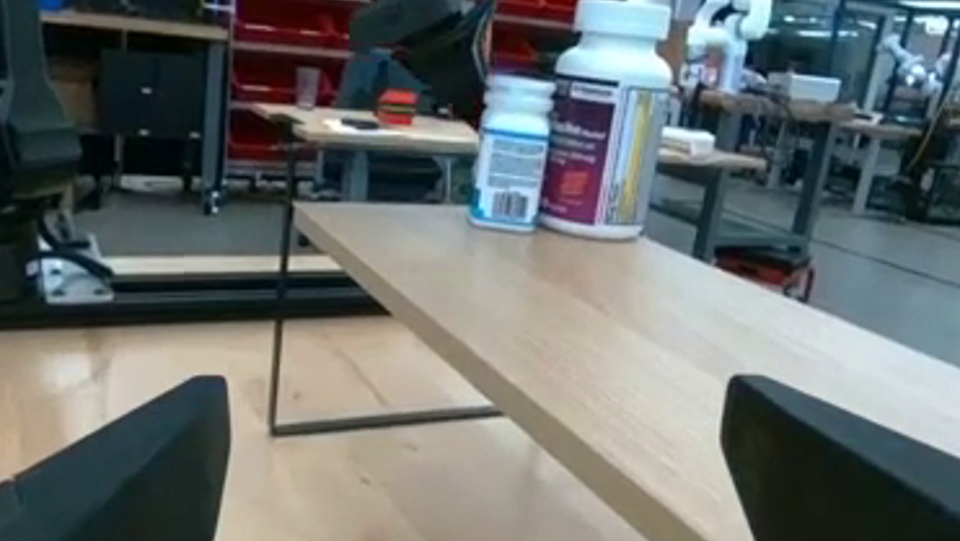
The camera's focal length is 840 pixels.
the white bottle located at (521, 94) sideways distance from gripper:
right 57 mm
